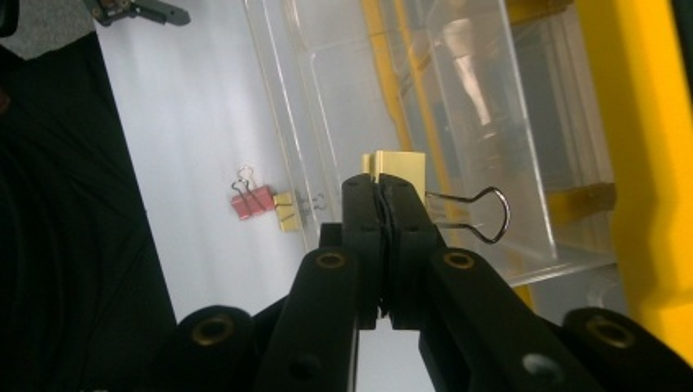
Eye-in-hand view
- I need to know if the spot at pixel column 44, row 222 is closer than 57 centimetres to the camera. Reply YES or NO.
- YES
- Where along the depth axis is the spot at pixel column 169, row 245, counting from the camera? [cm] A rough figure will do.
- Close to 40 centimetres.
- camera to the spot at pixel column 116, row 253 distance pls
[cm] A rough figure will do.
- About 47 centimetres from the camera.
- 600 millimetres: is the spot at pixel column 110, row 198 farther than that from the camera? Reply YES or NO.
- NO
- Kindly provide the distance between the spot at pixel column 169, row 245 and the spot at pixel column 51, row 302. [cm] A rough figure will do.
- About 17 centimetres.
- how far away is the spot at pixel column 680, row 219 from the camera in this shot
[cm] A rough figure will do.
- Somewhere near 9 centimetres.
